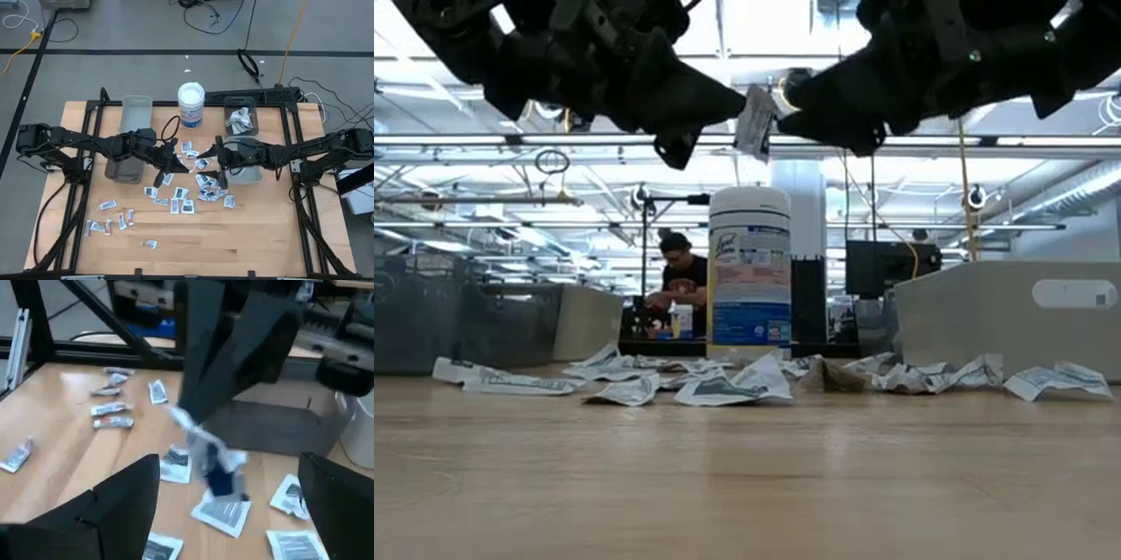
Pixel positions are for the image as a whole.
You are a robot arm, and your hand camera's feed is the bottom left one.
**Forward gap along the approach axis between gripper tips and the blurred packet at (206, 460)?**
Still 0.5 inches.

